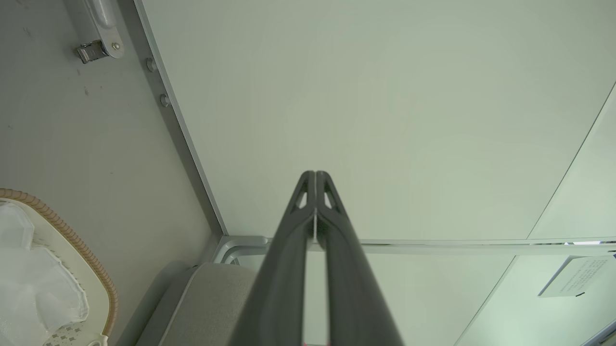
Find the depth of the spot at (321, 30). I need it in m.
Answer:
roughly 0.525 meters
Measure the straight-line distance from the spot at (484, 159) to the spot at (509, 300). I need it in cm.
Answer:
roughly 76.6 centimeters
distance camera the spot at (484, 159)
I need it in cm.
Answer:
roughly 62.5 centimeters
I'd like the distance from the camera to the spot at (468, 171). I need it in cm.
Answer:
roughly 65.2 centimeters
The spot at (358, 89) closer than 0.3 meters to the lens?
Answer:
nope
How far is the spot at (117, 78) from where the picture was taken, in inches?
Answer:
roughly 21.5 inches
